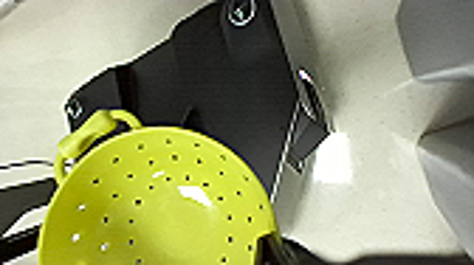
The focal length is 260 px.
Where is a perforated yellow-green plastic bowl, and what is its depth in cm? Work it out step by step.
Position in the image: (159, 201)
Edge pixels: (57, 194), (263, 194)
Size in pixels = 263 - 57 = 206 px
Physical size ~ 11.6 cm
Distance from the camera = focal length * physical size / size in pixels = 260 * 11.6 / 206 = 14.6 cm
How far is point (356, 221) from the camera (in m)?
0.69
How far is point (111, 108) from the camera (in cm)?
62.4
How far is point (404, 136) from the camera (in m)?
0.62
